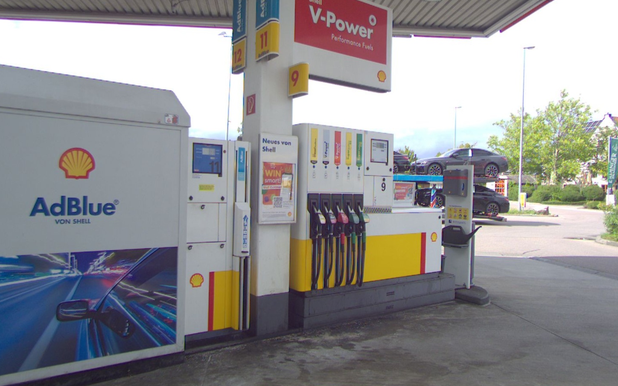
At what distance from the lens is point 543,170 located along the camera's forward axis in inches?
2898

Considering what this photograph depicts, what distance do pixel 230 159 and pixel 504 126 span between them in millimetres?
77116

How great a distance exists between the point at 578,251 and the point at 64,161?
41.2 feet

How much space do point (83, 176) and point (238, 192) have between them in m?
1.42

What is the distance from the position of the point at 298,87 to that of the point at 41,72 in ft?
7.29

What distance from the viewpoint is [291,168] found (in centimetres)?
437

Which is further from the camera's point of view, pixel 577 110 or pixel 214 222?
pixel 577 110

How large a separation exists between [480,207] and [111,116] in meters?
21.0

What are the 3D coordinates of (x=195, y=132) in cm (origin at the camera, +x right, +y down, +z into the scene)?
(-101, -51, 364)

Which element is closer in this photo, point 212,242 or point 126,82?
point 126,82

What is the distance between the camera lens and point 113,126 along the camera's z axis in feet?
10.4

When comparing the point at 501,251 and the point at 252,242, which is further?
the point at 501,251

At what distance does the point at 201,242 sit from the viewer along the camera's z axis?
3813mm

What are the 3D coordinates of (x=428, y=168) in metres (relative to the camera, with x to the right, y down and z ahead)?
(5.88, -1.19, 21.29)

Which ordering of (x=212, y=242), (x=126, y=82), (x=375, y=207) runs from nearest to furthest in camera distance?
(x=126, y=82) < (x=212, y=242) < (x=375, y=207)

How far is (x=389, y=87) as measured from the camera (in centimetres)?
536

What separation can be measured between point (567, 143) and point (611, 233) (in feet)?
168

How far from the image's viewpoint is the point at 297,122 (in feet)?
14.6

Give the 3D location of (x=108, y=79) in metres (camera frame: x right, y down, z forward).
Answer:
(-1.59, -0.86, 3.20)

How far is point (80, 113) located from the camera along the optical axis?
3.01 m

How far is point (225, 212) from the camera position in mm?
3964

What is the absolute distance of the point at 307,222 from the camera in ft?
14.7

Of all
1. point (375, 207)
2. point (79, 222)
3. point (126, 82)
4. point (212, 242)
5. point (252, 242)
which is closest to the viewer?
point (79, 222)
